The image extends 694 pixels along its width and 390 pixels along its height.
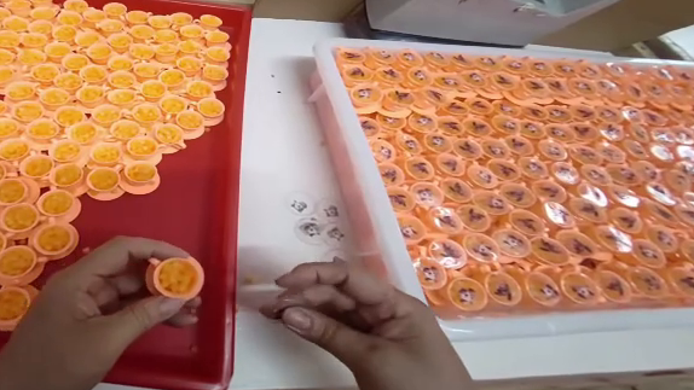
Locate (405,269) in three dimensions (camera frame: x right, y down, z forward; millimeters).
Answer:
(38, 71, 367)

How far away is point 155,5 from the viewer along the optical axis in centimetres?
39.3

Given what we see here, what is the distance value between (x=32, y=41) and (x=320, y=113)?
1.171 ft

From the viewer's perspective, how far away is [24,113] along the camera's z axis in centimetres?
28.5

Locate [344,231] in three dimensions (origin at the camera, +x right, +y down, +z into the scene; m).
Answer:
(-0.004, 0.045, 0.416)

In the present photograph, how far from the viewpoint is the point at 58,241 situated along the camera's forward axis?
0.943ft

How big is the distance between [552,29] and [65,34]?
1.904ft

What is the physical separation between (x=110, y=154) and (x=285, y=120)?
0.213 meters

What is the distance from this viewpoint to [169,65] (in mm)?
373

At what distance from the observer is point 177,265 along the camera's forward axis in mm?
252

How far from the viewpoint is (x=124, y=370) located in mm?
292

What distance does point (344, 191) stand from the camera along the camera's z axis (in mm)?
436

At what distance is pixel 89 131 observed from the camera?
0.313 metres

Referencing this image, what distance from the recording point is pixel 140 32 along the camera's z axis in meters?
0.372

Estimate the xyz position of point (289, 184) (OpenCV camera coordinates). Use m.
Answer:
(-0.054, -0.011, 0.428)
